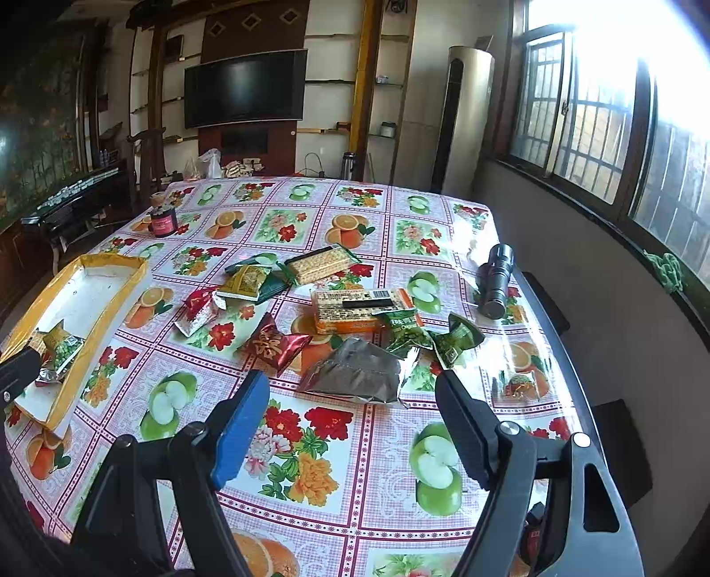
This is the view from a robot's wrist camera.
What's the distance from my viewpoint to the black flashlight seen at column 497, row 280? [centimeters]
35.4 cm or so.

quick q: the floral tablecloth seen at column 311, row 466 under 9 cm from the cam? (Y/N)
N

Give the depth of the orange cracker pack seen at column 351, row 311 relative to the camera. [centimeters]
That's 29.7 cm.

